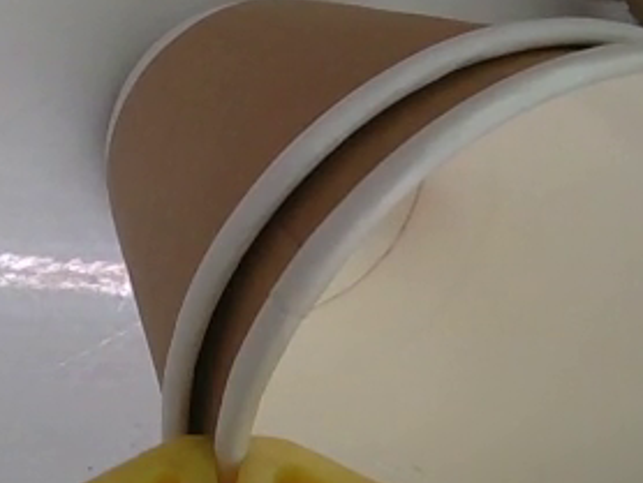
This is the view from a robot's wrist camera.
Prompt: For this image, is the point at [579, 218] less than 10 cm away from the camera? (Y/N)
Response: N

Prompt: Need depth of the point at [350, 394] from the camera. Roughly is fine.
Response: 16 cm

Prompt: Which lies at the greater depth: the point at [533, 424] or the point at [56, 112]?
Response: the point at [56, 112]

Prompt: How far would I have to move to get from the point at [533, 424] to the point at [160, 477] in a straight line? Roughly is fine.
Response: 8 cm

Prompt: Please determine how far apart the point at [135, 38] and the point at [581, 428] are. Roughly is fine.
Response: 11 cm

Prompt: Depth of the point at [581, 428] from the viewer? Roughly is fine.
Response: 14 cm

